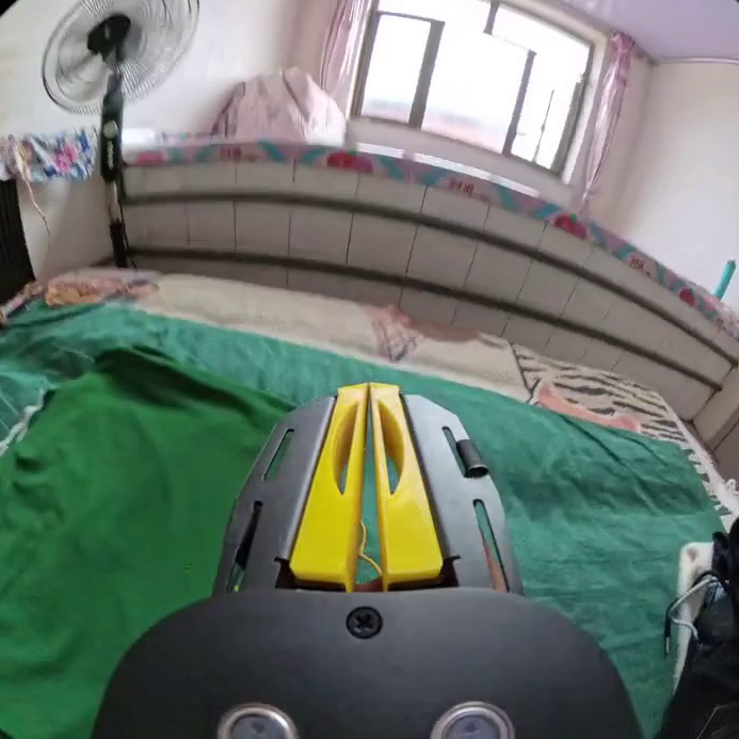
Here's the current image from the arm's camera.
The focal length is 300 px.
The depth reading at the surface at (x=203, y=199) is 1.3 m.
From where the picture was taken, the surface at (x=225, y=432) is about 0.4 m away.
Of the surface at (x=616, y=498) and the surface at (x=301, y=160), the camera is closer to the surface at (x=616, y=498).
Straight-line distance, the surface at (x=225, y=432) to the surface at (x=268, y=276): 1.3 m.
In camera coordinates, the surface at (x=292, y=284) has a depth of 1.5 m.
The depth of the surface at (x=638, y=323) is 1.5 m.
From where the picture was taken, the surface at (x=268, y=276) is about 1.5 m away.
